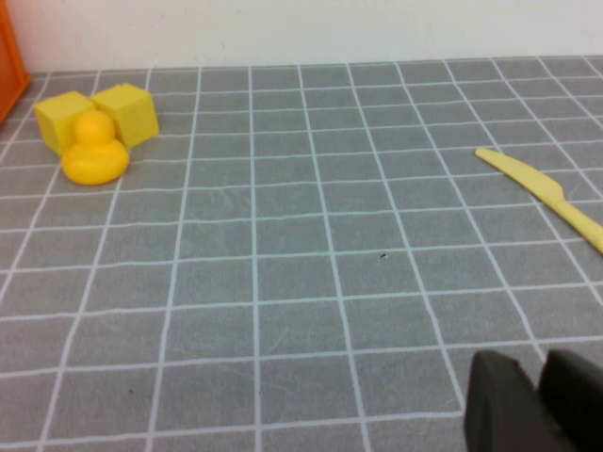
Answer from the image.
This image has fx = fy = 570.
depth to the spot at pixel column 497, row 339 ... 12.8 inches.
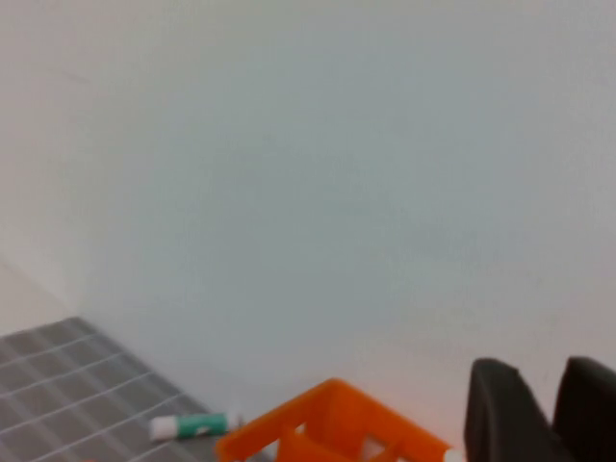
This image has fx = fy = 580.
depth to the spot at pixel column 121, row 176 ... 23.8 inches.
